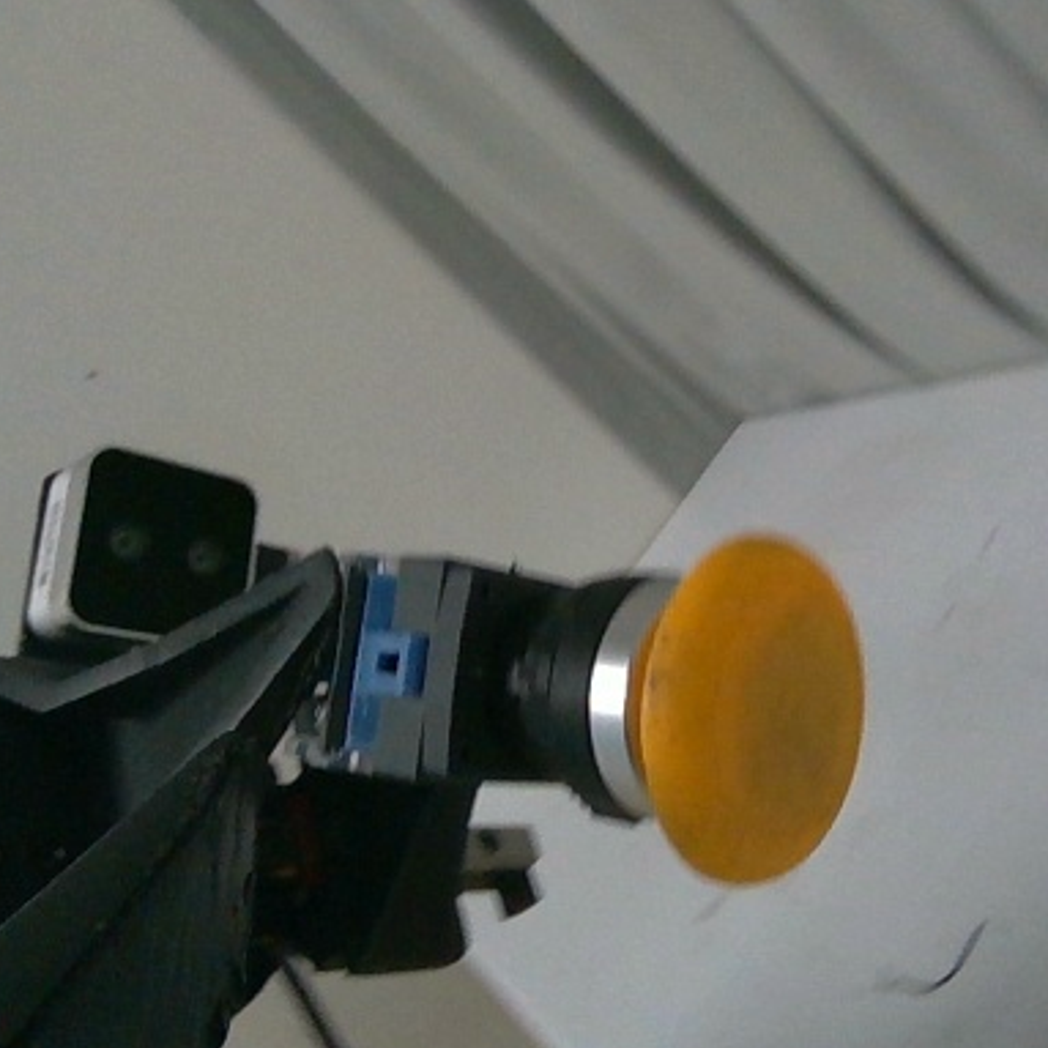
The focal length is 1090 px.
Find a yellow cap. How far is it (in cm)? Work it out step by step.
Pixel: (748, 663)
Edge pixels: (747, 537), (747, 882)
Span in pixels = 882 − 537 = 345 px
Actual span ≈ 3.9 cm
Distance = focal length × actual span ÷ span in pixels = 1090 × 3.9 ÷ 345 = 12.3 cm
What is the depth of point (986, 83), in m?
0.477
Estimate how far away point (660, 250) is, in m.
0.767
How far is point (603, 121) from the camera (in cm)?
67.0
